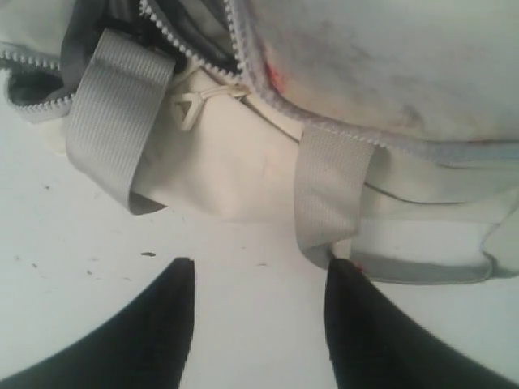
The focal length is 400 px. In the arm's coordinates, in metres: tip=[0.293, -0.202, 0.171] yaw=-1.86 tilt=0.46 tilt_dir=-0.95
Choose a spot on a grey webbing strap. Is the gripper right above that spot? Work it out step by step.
Grey webbing strap: at (122, 91)
Going straight down, the gripper lands at: (191, 223)
Gap right in the image: about -0.042 m
Gap up in the image: about 0.075 m
Image right, in the arm's axes = (cos(yaw), sin(yaw)) = (cos(-1.86), sin(-1.86)) = (-0.285, -0.958)
Image up, in the arm's axes = (-sin(yaw), cos(yaw)) = (0.958, -0.285)
Move = gap right * image right + gap up * image up = -0.042 * (-0.285, -0.958) + 0.075 * (0.958, -0.285) = (0.084, 0.019) m
Target = tip + move = (0.293, -0.202) + (0.084, 0.019) = (0.377, -0.183) m
Length of the move = sqrt(0.084^2 + 0.019^2) = 0.086 m
Lined up (within 0.02 m)? 0.086 >= 0.02, so no
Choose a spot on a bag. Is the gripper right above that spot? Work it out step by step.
Bag: at (280, 137)
Going straight down, the gripper lands at: (191, 223)
Gap right in the image: about 0.037 m
Gap up in the image: about 0.053 m
Image right, in the arm's axes = (cos(yaw), sin(yaw)) = (cos(-1.86), sin(-1.86)) = (-0.285, -0.958)
Image up, in the arm's axes = (-sin(yaw), cos(yaw)) = (0.958, -0.285)
Move = gap right * image right + gap up * image up = 0.037 * (-0.285, -0.958) + 0.053 * (0.958, -0.285) = (0.040, -0.051) m
Target = tip + move = (0.293, -0.202) + (0.040, -0.051) = (0.333, -0.253) m
Length of the move = sqrt(0.040^2 + (-0.051)^2) = 0.065 m
Lined up (within 0.02 m)? 0.065 >= 0.02, so no
